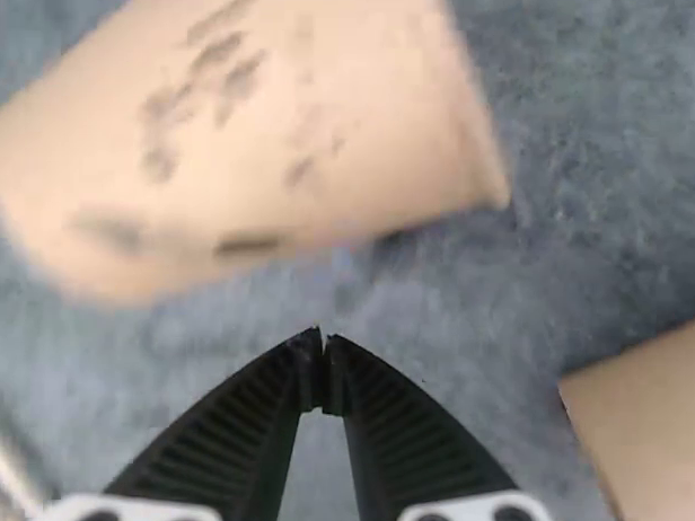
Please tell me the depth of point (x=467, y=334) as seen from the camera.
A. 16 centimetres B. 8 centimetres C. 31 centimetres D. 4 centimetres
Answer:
A.
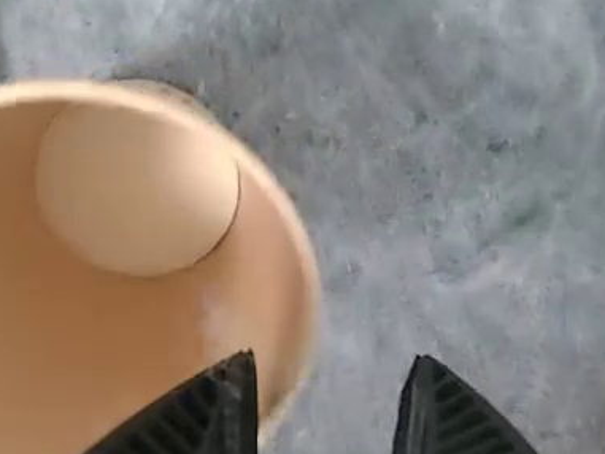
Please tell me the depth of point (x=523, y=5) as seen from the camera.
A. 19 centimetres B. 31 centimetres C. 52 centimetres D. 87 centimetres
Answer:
A.
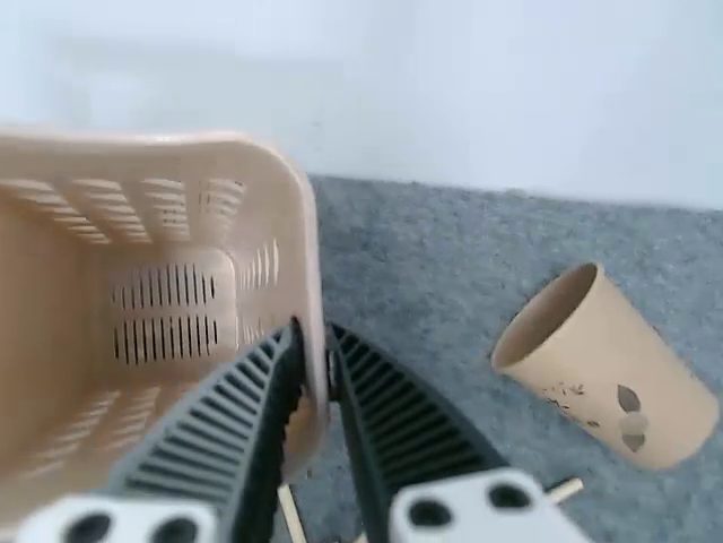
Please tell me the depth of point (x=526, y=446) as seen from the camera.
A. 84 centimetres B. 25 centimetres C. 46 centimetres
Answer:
B.
